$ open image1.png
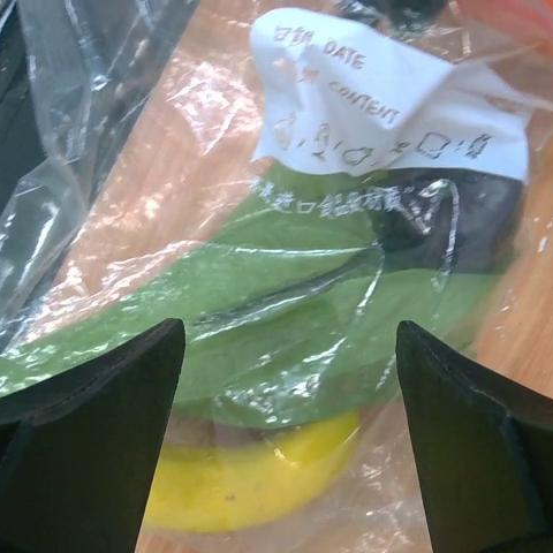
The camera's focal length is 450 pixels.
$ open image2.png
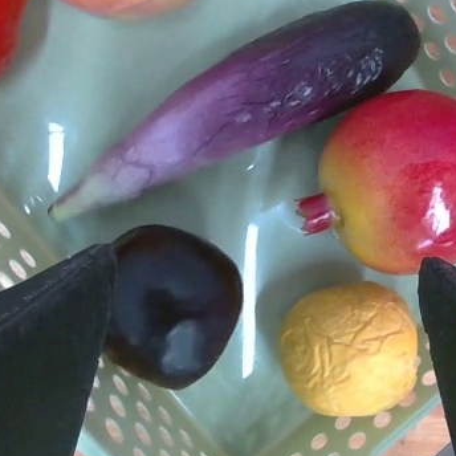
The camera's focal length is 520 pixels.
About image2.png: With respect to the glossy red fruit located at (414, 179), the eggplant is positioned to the left in the frame.
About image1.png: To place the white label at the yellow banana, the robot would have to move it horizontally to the left in the image.
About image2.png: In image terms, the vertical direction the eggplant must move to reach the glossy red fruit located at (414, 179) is down.
